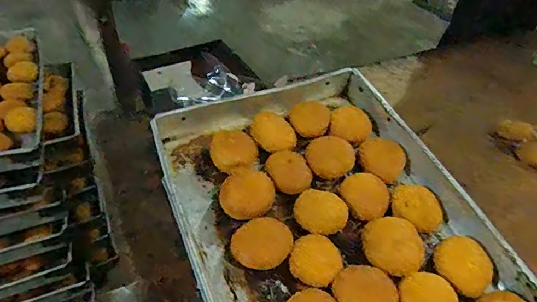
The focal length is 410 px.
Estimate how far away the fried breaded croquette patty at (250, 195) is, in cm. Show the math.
Endpoints: (218, 196), (275, 196)
Real span ≈ 8.8 cm
Span in the image = 275 − 218 = 57 px
Distance = focal length × real span / span in the image = 410 × 8.8 / 57 = 63.3 cm
